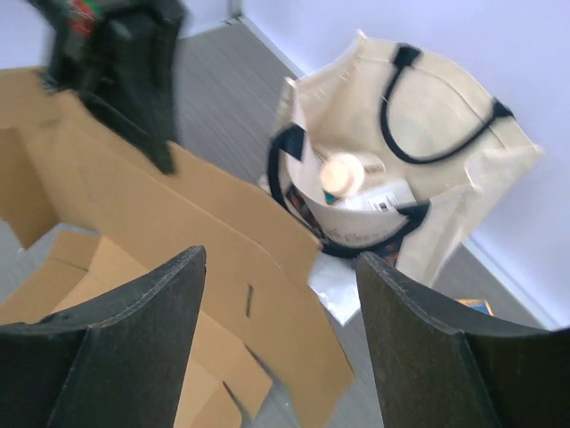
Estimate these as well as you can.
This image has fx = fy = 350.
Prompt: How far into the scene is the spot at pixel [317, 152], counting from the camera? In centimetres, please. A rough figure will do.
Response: Looks like 66 cm.

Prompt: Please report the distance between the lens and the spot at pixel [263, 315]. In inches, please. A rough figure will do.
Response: Depth: 14 in.

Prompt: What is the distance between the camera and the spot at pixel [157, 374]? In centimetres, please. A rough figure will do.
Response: It's about 9 cm away.

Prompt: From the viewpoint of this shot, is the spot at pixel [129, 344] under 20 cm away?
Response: Yes.

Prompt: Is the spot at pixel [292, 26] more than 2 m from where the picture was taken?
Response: No.

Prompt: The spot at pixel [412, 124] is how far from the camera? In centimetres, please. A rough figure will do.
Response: Estimated at 55 cm.

